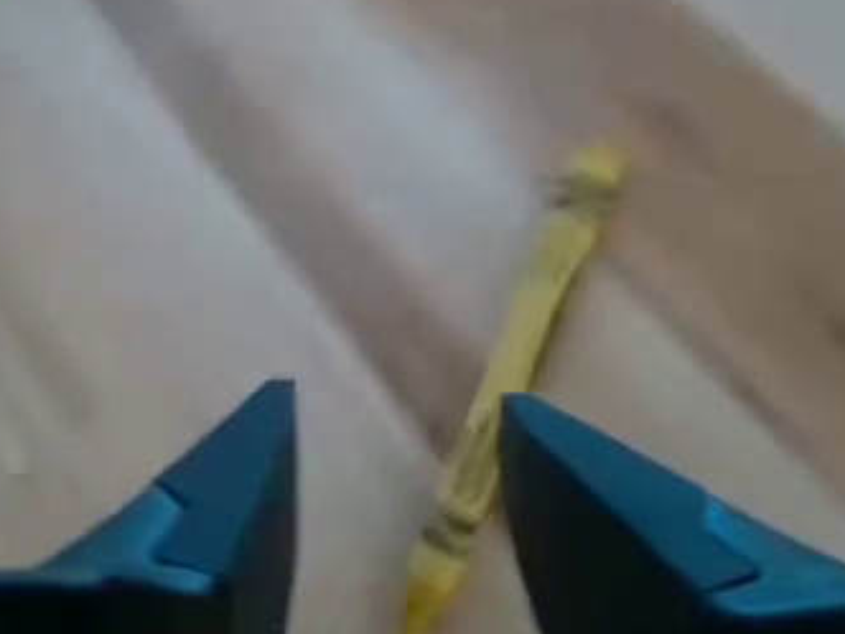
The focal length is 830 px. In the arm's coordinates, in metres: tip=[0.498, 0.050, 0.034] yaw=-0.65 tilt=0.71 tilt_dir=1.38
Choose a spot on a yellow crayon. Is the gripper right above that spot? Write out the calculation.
Yellow crayon: pixel (594, 179)
Going straight down, the gripper lands at: (476, 441)
Offset right in the picture ≈ 0.023 m
Offset up in the picture ≈ 0.045 m
Picture right, in the arm's axes = (cos(yaw), sin(yaw)) = (cos(-0.65), sin(-0.65)) = (0.796, -0.605)
Picture up, in the arm's axes = (-sin(yaw), cos(yaw)) = (0.605, 0.796)
Move = offset right × picture right + offset up × picture up = 0.023 × (0.796, -0.605) + 0.045 × (0.605, 0.796) = (0.046, 0.022) m
New position = tip + move = (0.498, 0.050) + (0.046, 0.022) = (0.544, 0.072) m
Length of the move = √(0.046² + 0.022²) = 0.051 m
Lined up (within 0.02 m)? 0.051 ≥ 0.02, so no
